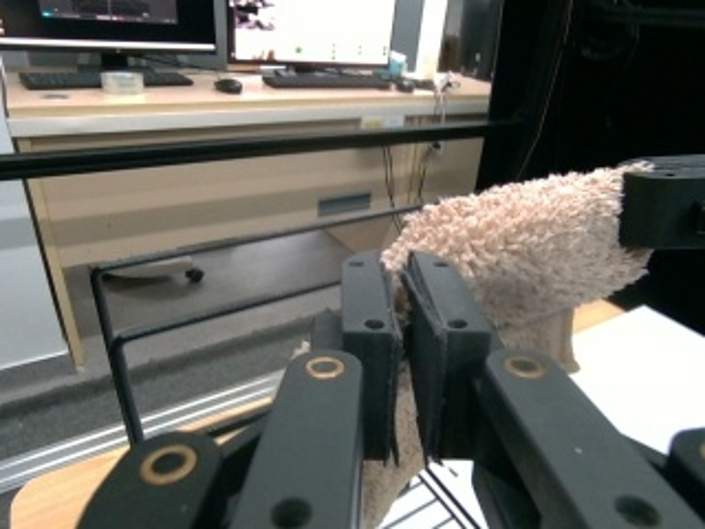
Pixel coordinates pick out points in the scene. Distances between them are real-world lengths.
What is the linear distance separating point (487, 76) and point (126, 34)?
149.8 centimetres

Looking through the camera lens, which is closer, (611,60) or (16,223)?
(16,223)

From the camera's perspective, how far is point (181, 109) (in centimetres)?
120.6

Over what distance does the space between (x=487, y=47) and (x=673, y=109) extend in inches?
43.14

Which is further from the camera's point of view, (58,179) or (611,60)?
(611,60)

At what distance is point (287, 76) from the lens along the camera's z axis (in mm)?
1643

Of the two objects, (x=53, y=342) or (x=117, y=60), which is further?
(x=117, y=60)

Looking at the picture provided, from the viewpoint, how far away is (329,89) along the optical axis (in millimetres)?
1592

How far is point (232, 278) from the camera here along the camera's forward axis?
73.78 inches

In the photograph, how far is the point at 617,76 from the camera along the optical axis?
4.598ft

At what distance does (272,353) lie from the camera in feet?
4.944

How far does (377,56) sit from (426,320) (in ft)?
6.267

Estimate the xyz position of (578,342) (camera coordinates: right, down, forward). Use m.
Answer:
(0.295, 0.102, 0.627)

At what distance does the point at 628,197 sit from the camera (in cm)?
14.8

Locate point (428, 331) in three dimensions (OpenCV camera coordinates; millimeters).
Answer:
(13, 11, 81)

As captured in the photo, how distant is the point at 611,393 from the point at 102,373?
4.324ft

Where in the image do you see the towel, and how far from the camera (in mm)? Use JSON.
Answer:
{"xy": [525, 250], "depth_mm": 141}

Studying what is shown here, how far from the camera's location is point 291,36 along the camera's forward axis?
1645 millimetres
